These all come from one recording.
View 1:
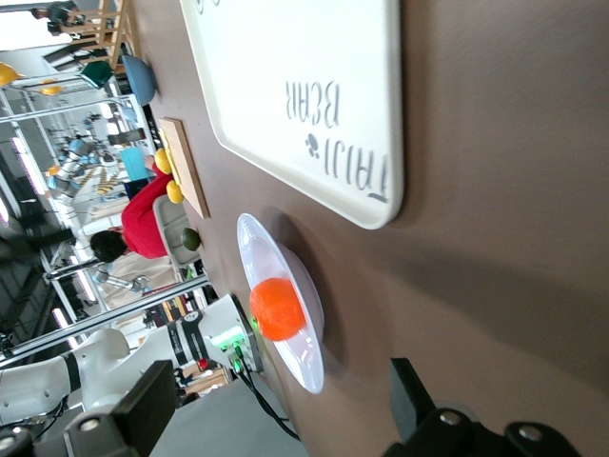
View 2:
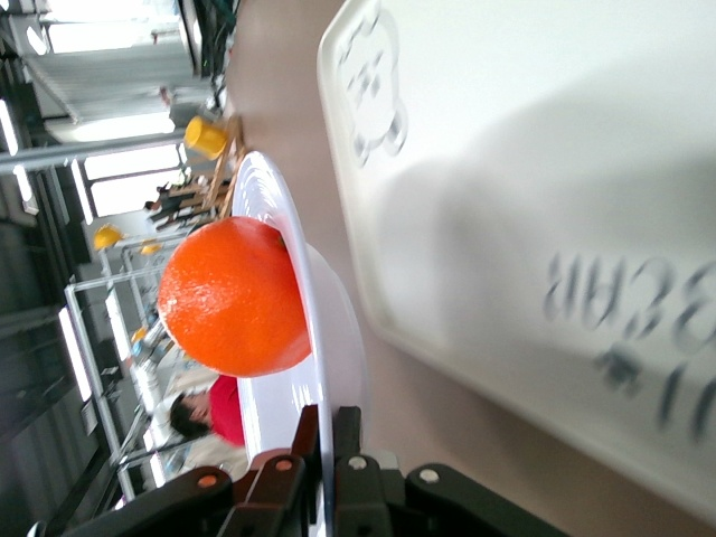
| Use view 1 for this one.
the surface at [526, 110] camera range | 5.2 inches |
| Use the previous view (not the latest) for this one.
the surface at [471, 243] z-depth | 7.0 inches |
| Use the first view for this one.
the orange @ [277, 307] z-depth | 15.8 inches |
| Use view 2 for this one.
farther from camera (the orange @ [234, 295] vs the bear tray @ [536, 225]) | the bear tray |
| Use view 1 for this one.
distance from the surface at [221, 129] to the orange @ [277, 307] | 10.0 inches |
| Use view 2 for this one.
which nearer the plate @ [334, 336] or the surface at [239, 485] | the surface at [239, 485] |
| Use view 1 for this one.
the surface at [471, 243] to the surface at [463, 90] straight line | 2.8 inches |
